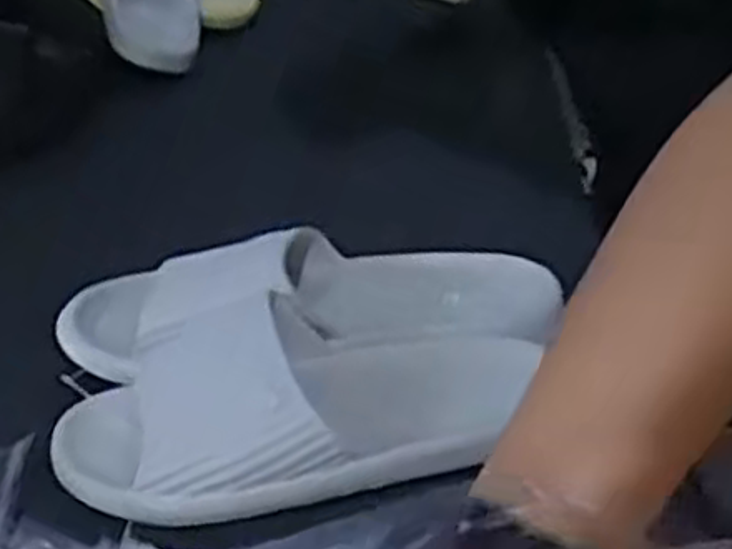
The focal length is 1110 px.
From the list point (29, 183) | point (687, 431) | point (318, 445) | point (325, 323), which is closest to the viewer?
point (687, 431)

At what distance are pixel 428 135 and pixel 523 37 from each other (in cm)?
13.8

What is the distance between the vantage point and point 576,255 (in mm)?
1262

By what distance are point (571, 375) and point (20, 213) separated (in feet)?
2.750

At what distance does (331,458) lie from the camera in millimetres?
527

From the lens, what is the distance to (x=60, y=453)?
55.2 cm

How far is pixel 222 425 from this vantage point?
521 millimetres

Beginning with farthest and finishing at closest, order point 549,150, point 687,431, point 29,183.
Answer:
point 549,150, point 29,183, point 687,431

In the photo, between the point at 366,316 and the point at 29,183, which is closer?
the point at 366,316

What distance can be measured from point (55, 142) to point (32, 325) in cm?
17.9

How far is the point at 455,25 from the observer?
1070 mm

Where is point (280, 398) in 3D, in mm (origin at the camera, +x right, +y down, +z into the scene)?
(-41, 60, 529)

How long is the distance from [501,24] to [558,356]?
776mm

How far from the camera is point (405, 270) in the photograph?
0.687 metres

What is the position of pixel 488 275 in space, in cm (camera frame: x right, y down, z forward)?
(7.3, 0.1, 66.9)

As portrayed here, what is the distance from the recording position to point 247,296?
0.593 meters

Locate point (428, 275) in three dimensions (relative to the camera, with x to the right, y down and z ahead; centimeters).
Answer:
(3.8, 0.1, 67.6)

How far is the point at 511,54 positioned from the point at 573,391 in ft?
2.773

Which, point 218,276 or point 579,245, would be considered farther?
point 579,245

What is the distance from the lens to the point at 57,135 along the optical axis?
3.351 feet

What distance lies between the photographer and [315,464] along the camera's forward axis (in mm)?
528

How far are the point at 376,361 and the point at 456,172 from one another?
59.2 centimetres

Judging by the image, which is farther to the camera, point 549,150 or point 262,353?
point 549,150
